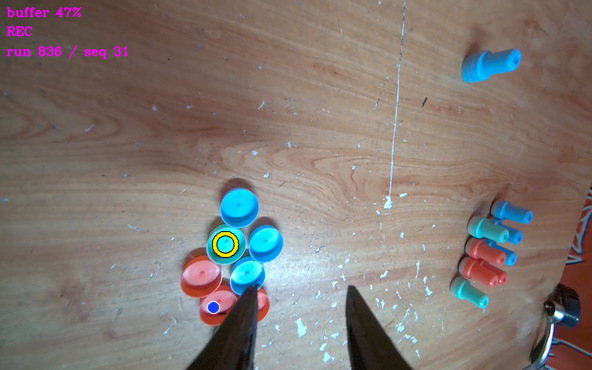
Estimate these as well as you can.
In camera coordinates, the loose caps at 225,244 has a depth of 0.152 metres.
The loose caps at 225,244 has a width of 0.027 metres.
